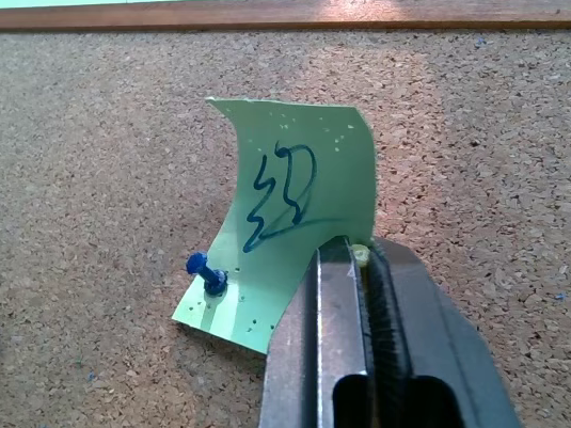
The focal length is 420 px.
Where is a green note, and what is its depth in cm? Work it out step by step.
Position in the image: (284, 224)
Edges: (260, 352), (300, 105)
Size in pixels = √((300 − 260)² + (352 − 105)²) = 250 px
Real size ≈ 6.3 cm
Distance from the camera = focal length × real size ÷ size in pixels = 420 × 6.3 ÷ 250 = 10.6 cm
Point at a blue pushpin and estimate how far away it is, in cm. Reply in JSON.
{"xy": [206, 272], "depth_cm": 11.3}
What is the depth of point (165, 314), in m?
0.121
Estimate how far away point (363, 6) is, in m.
0.159
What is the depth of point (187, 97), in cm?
16.6
